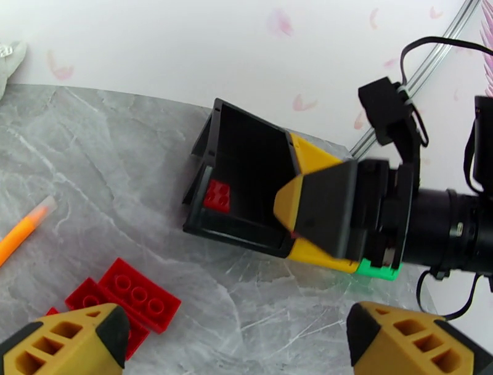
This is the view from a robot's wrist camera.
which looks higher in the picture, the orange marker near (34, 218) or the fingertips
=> The orange marker near (34, 218).
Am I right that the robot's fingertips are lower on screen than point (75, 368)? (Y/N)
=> N.
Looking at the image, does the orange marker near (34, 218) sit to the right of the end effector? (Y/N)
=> N.
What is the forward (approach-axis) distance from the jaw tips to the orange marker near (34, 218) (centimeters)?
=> 8.9
